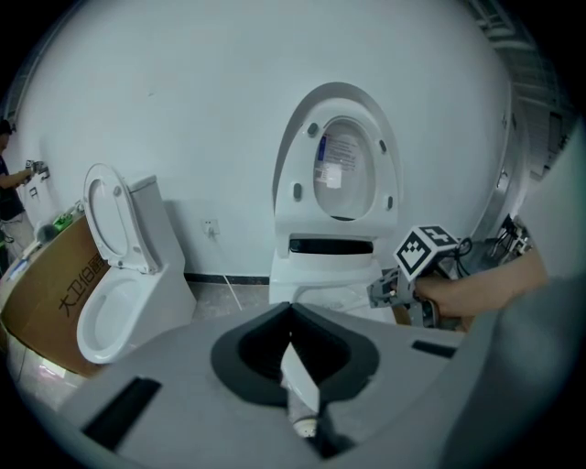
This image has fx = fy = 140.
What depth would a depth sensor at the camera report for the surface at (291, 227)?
~37.9 cm.
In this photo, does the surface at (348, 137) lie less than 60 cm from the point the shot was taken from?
Yes.
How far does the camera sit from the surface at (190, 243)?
~63.5 cm.
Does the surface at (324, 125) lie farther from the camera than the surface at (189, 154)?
No.
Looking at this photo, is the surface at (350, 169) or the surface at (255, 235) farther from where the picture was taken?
The surface at (255, 235).
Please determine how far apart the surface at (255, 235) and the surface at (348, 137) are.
~55.2 cm.
